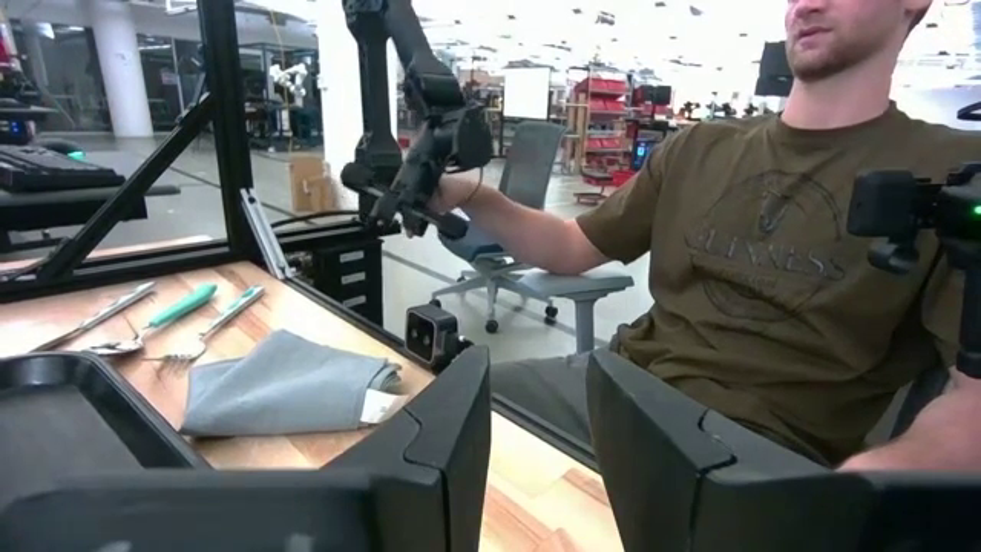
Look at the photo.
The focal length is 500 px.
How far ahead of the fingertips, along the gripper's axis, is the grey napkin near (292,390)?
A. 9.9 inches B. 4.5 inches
A.
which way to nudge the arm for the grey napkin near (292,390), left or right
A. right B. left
B.
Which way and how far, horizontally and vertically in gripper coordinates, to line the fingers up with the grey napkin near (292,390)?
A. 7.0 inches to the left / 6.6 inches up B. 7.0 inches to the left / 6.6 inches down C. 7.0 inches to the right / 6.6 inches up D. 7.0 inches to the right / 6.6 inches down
B.
